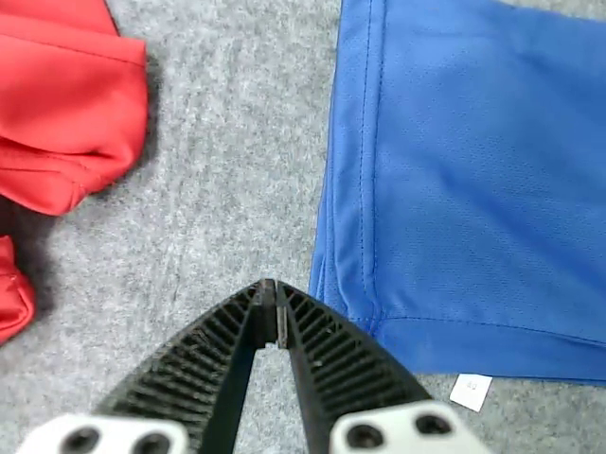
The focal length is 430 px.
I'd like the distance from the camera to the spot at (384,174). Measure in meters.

about 0.189 m

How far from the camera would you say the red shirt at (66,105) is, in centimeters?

about 16.8 cm

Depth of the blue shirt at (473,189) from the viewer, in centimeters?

about 18.6 cm

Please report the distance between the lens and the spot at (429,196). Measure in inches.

about 7.4 in

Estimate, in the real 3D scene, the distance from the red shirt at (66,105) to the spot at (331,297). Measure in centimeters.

about 13.3 cm

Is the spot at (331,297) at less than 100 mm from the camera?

no

